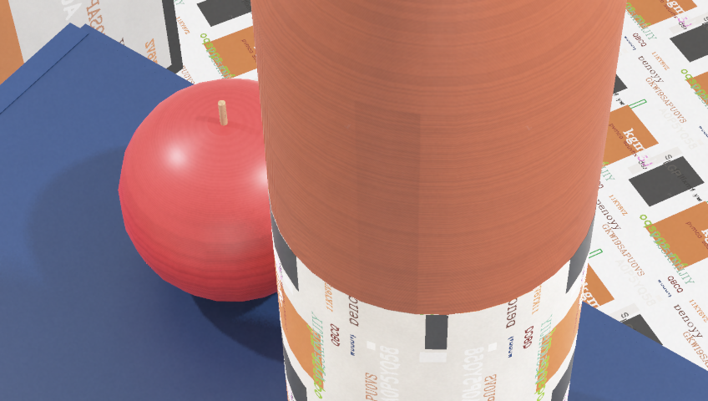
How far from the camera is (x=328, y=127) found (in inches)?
15.37

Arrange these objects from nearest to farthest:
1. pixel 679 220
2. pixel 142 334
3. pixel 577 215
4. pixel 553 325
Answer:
pixel 577 215 → pixel 553 325 → pixel 142 334 → pixel 679 220

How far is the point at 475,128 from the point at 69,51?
1.173 feet

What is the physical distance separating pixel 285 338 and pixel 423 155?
0.131 m

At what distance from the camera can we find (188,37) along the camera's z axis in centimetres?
240.3

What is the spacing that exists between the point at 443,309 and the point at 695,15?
2047mm

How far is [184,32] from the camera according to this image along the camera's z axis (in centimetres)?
240.8

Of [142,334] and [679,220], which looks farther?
[679,220]

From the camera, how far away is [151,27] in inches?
41.17

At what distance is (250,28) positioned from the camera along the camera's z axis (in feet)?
7.908

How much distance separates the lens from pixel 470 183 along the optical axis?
1.293 ft

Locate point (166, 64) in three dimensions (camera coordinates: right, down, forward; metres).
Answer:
(-0.117, -0.085, 1.079)

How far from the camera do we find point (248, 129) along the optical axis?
58.2 cm

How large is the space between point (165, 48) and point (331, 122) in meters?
0.694

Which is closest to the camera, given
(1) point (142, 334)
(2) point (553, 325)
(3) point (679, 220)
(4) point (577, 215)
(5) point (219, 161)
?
(4) point (577, 215)

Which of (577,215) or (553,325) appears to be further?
(553,325)

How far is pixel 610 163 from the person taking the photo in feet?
7.386

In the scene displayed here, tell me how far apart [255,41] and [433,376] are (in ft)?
0.356

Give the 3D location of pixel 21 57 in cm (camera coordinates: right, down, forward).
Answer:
(-18.7, -8.0, 97.3)

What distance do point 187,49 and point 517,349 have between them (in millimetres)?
1964

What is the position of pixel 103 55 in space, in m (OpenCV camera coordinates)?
(-0.101, -0.059, 0.702)

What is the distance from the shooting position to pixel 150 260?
0.597 m

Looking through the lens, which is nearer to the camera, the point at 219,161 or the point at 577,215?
the point at 577,215
